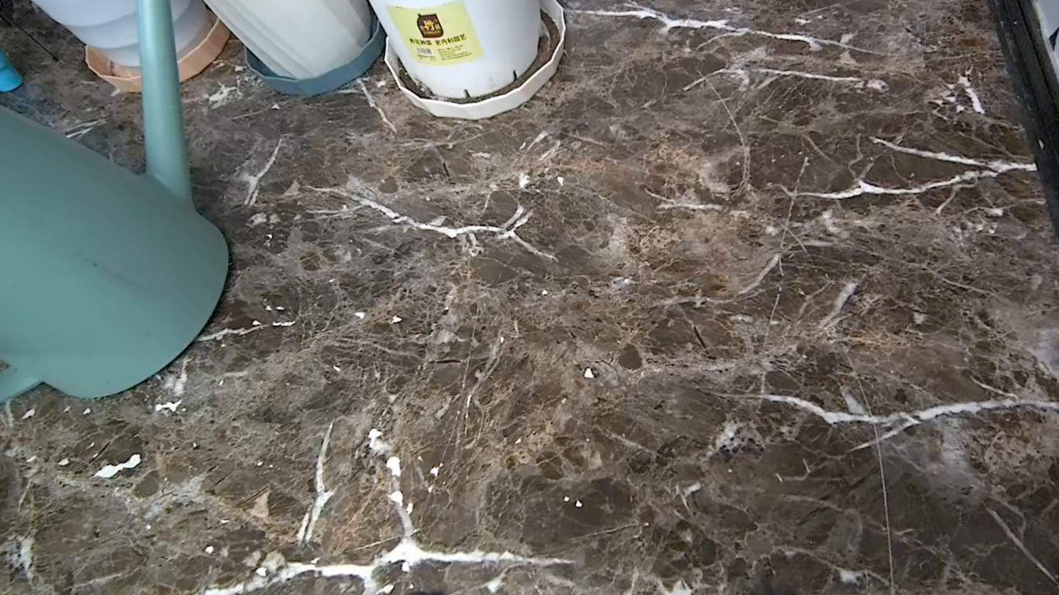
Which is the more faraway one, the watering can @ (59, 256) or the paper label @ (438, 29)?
paper label
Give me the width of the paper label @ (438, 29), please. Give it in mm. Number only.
59
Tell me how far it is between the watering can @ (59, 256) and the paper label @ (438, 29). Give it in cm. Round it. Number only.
28
